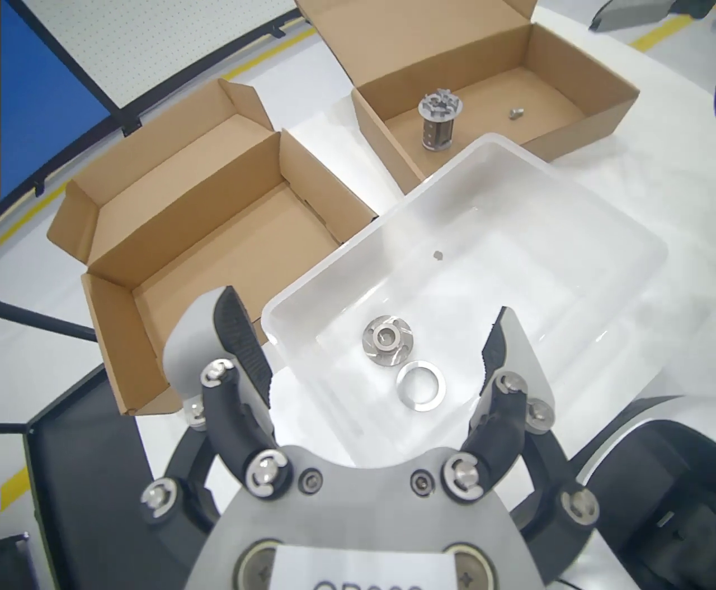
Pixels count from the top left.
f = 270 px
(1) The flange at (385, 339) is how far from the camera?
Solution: ~298 mm
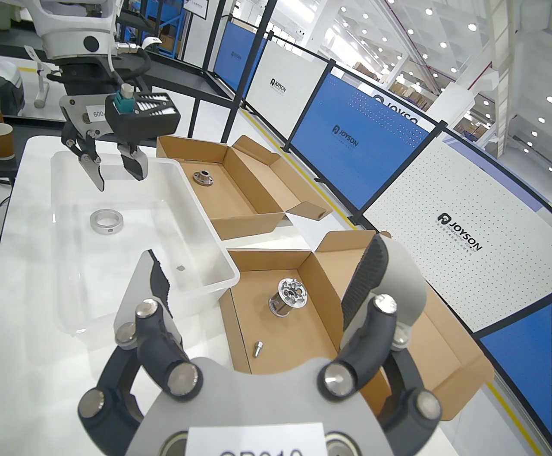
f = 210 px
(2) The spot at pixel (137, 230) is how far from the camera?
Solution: ~365 mm
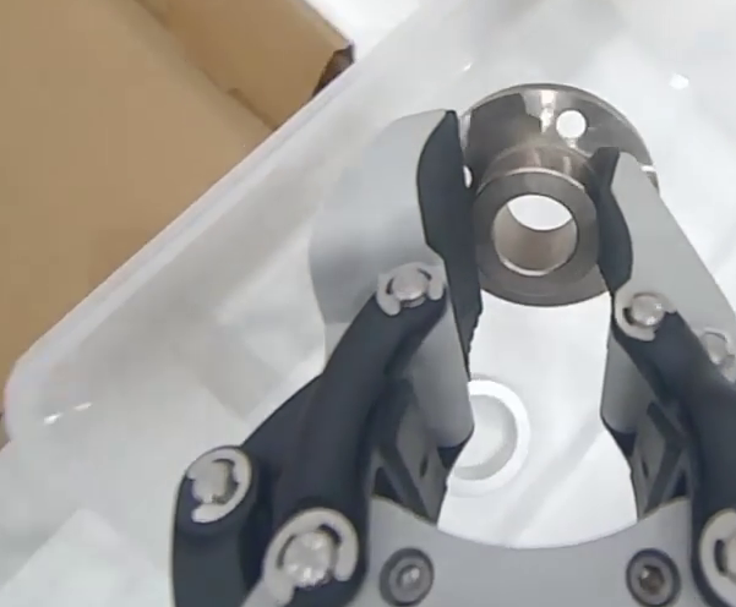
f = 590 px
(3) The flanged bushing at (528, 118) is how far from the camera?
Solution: ~125 mm
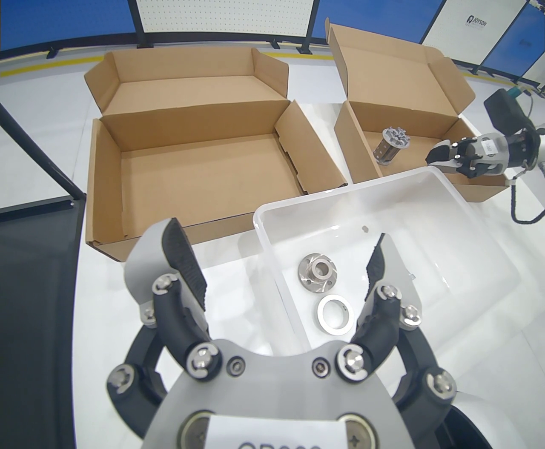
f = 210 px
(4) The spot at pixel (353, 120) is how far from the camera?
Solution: ~370 mm
